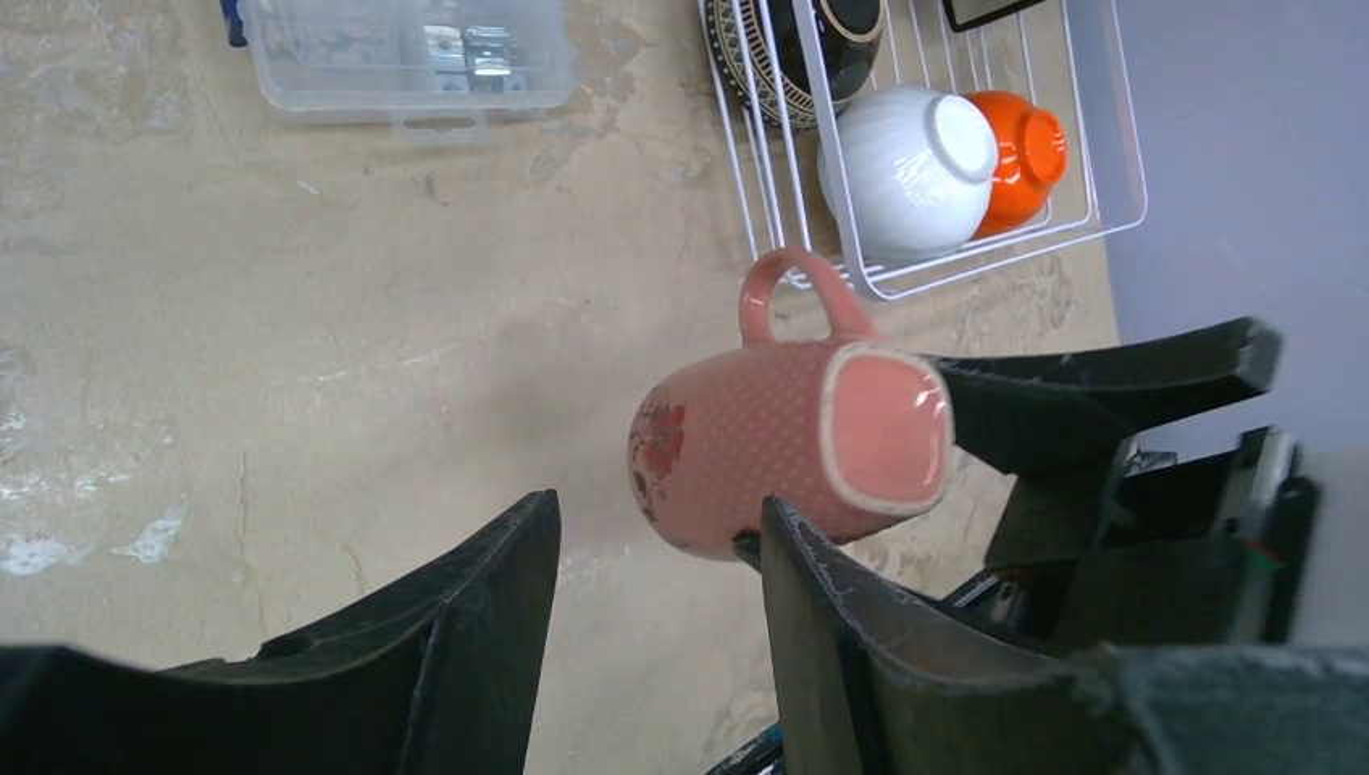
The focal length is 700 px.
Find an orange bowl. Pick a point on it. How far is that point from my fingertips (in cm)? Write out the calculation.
Where the fingertips would meet: at (658, 506), depth ≈ 14.8 cm
Orange bowl: at (1034, 154), depth ≈ 47.9 cm
Forward = object depth - fingertip depth = 47.9 - 14.8 = 33.1 cm
Right of the fingertips ≈ 24.3 cm
Down from the fingertips ≈ -18.8 cm
Total distance = √(forward² + right² + down²) = √(33.1² + 24.3² + (-18.8)²) = 45.2 cm
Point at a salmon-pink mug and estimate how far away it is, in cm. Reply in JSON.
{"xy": [801, 420], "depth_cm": 20.0}
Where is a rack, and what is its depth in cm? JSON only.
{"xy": [1043, 55], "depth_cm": 64.2}
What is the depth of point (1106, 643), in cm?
17.2
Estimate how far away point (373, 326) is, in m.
0.33
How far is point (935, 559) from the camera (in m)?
0.55
